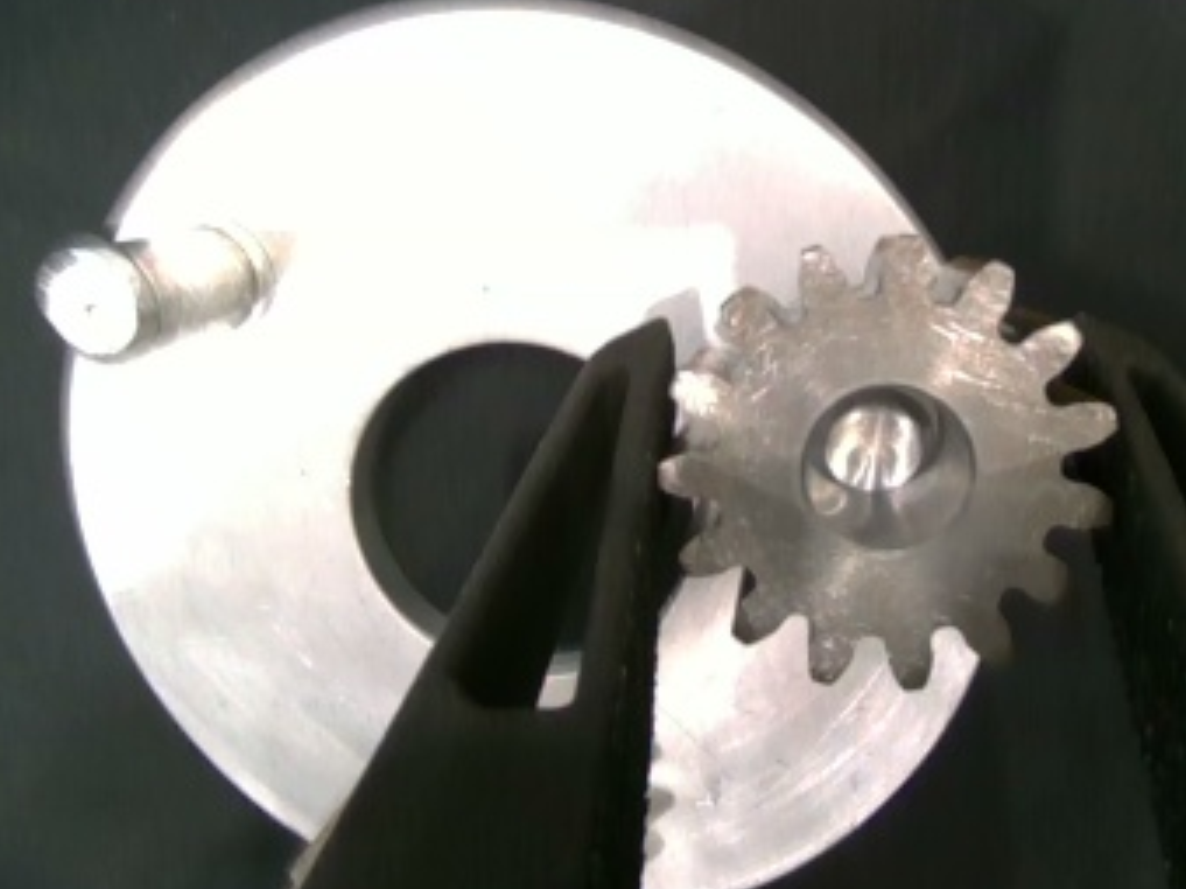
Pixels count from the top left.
Taking its longest dimension, the bare pin near (x=152, y=295) measures about 3.0 cm.
Seen from the camera, the bare pin near (x=152, y=295) lies at a depth of 13.5 cm.
The breadth of the bare pin near (x=152, y=295) is about 1.3 cm.
